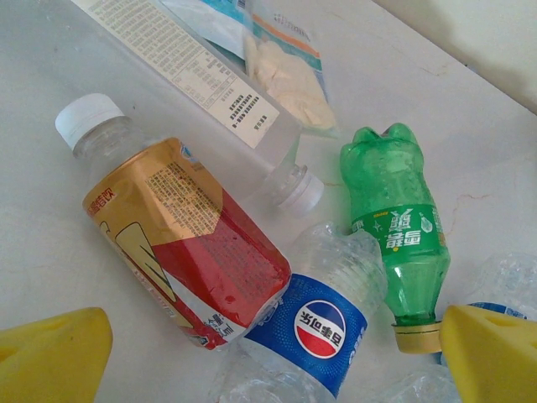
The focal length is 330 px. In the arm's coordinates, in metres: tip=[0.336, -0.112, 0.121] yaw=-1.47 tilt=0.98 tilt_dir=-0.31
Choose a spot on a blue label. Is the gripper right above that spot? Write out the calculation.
Blue label: at (315, 329)
Going straight down, the gripper lands at: (205, 332)
Gap right in the picture ≈ 0.051 m
Gap up in the picture ≈ 0.001 m
Picture right, in the arm's axes = (cos(yaw), sin(yaw)) = (cos(-1.47), sin(-1.47)) = (0.101, -0.995)
Picture up, in the arm's axes = (-sin(yaw), cos(yaw)) = (0.995, 0.101)
Move = gap right × picture right + gap up × picture up = 0.051 × (0.101, -0.995) + 0.001 × (0.995, 0.101) = (0.006, -0.051) m
Goal = tip + move = (0.336, -0.112) + (0.006, -0.051) = (0.342, -0.163) m
Distance to move = √(0.006² + (-0.051)²) = 0.051 m
Lined up (within 0.02 m)? 0.051 ≥ 0.02, so no
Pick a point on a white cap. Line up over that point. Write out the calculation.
White cap: at (92, 109)
Going straight down, the gripper lands at: (205, 332)
Gap right in the picture ≈ -0.062 m
Gap up in the picture ≈ 0.096 m
Picture right, in the arm's axes = (cos(yaw), sin(yaw)) = (cos(-1.47), sin(-1.47)) = (0.101, -0.995)
Picture up, in the arm's axes = (-sin(yaw), cos(yaw)) = (0.995, 0.101)
Move = gap right × picture right + gap up × picture up = -0.062 × (0.101, -0.995) + 0.096 × (0.995, 0.101) = (0.089, 0.071) m
Goal = tip + move = (0.336, -0.112) + (0.089, 0.071) = (0.425, -0.041) m
Distance to move = √(0.089² + 0.071²) = 0.114 m
Lined up already (within 0.02 m)? 0.114 ≥ 0.02, so no
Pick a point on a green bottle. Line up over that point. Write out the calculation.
Green bottle: at (392, 203)
Going straight down, the gripper lands at: (205, 332)
Gap right in the picture ≈ 0.122 m
Gap up in the picture ≈ 0.081 m
Picture right, in the arm's axes = (cos(yaw), sin(yaw)) = (cos(-1.47), sin(-1.47)) = (0.101, -0.995)
Picture up, in the arm's axes = (-sin(yaw), cos(yaw)) = (0.995, 0.101)
Move = gap right × picture right + gap up × picture up = 0.122 × (0.101, -0.995) + 0.081 × (0.995, 0.101) = (0.093, -0.113) m
Goal = tip + move = (0.336, -0.112) + (0.093, -0.113) = (0.429, -0.225) m
Distance to move = √(0.093² + (-0.113)²) = 0.146 m
Lined up already (within 0.02 m)? 0.146 ≥ 0.02, so no
